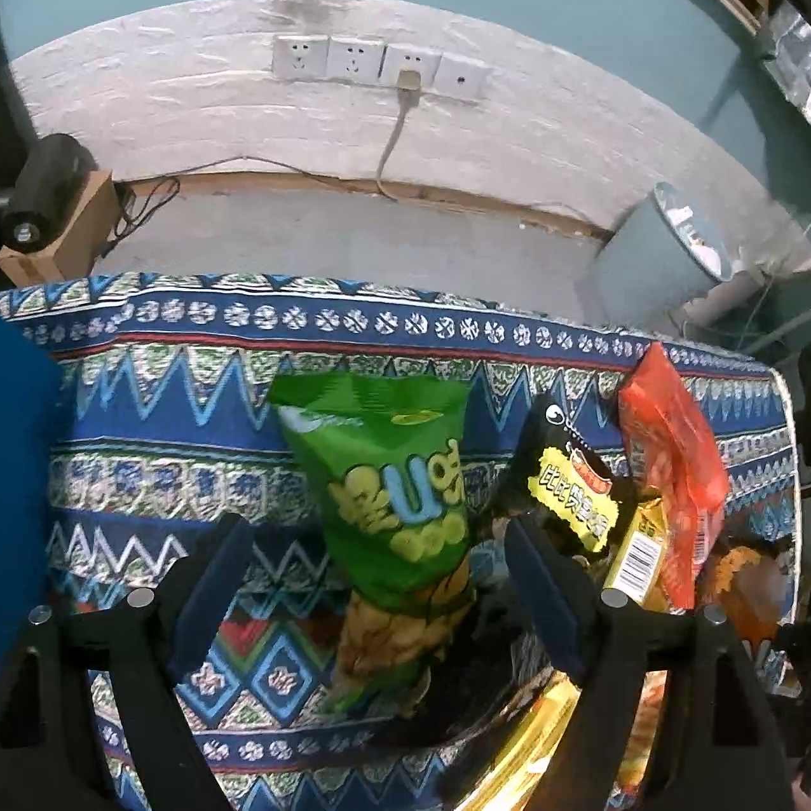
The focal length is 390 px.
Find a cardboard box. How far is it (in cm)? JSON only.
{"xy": [69, 258], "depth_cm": 48.8}
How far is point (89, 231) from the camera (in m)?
0.52
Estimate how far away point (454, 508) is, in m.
0.12
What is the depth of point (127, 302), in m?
0.16
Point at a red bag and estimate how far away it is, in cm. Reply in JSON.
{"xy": [673, 454], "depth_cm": 16.6}
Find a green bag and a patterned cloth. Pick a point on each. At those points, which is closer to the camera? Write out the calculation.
Green bag: at (377, 445), depth ≈ 11.9 cm
Patterned cloth: at (175, 439), depth ≈ 15.3 cm
Compare the depths: 11.9 < 15.3
Closer: green bag
